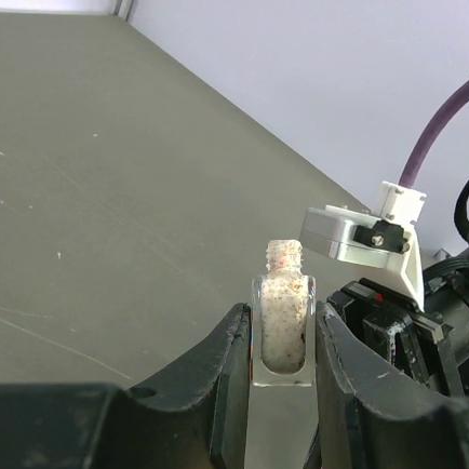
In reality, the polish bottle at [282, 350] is 18 millimeters wide.
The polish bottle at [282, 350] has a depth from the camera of 128 millimeters.
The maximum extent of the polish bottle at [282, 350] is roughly 47 millimeters.
